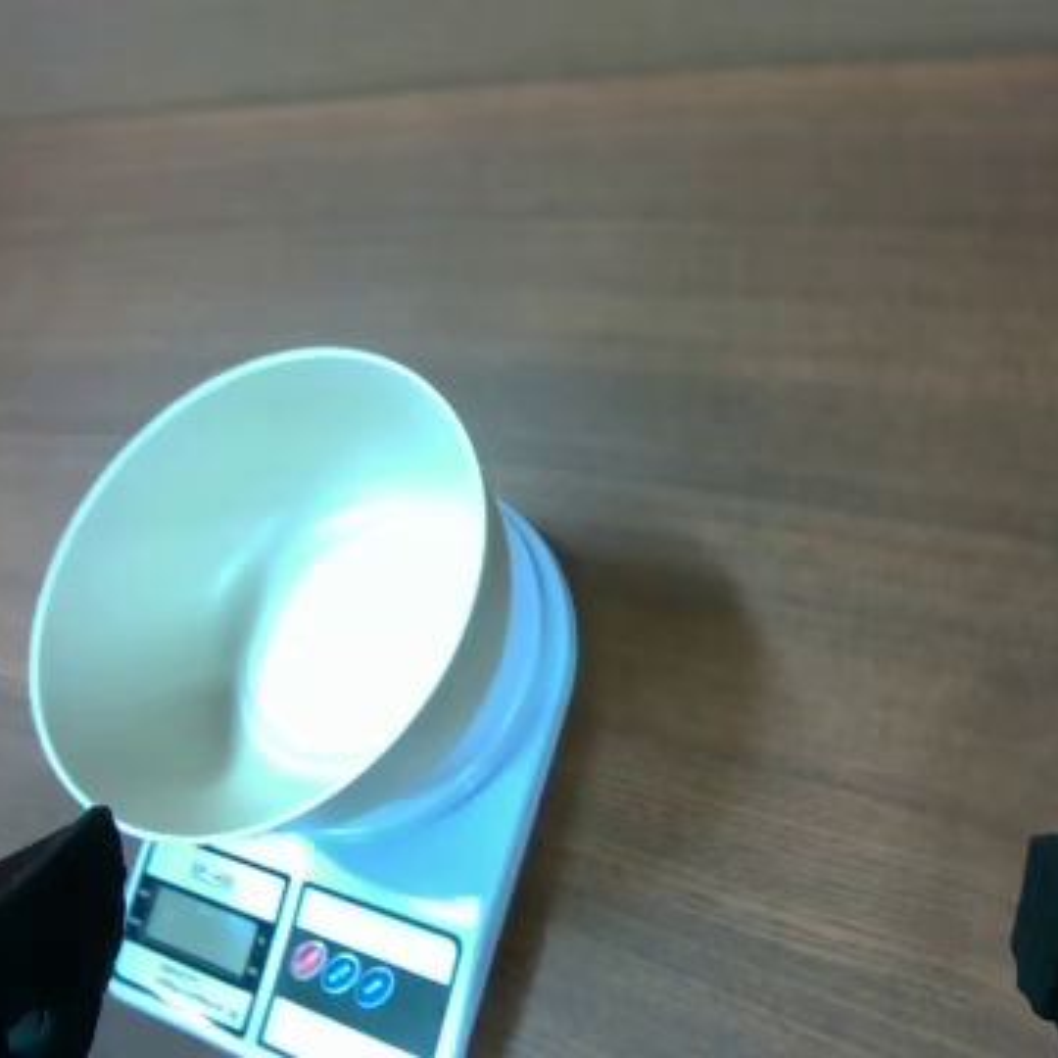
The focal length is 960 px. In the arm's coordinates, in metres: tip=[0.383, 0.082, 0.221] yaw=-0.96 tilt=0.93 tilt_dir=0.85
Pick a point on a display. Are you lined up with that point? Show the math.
Display: pixel (195, 927)
Where the gripper would land if lowered vertically: (817, 962)
Gap right in the picture ≈ -0.220 m
Gap up in the picture ≈ 0.011 m
Picture right, in the arm's axes = (cos(yaw), sin(yaw)) = (cos(-0.96), sin(-0.96)) = (0.574, -0.819)
Picture up, in the arm's axes = (-sin(yaw), cos(yaw)) = (0.819, 0.574)
Move = gap right × picture right + gap up × picture up = -0.220 × (0.574, -0.819) + 0.011 × (0.819, 0.574) = (-0.117, 0.186) m
New position = tip + move = (0.383, 0.082) + (-0.117, 0.186) = (0.266, 0.268) m
Length of the move = √((-0.117)² + 0.186²) = 0.220 m
Lined up (within 0.02 m)? 0.220 ≥ 0.02, so no
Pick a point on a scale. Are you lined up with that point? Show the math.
Scale: pixel (312, 938)
Where the gripper would land if lowered vertically: (817, 962)
Gap right in the picture ≈ -0.169 m
Gap up in the picture ≈ 0.007 m
Picture right, in the arm's axes = (cos(yaw), sin(yaw)) = (cos(-0.96), sin(-0.96)) = (0.574, -0.819)
Picture up, in the arm's axes = (-sin(yaw), cos(yaw)) = (0.819, 0.574)
Move = gap right × picture right + gap up × picture up = -0.169 × (0.574, -0.819) + 0.007 × (0.819, 0.574) = (-0.091, 0.142) m
New position = tip + move = (0.383, 0.082) + (-0.091, 0.142) = (0.292, 0.224) m
Length of the move = √((-0.091)² + 0.142²) = 0.169 m
Lined up (within 0.02 m)? 0.169 ≥ 0.02, so no
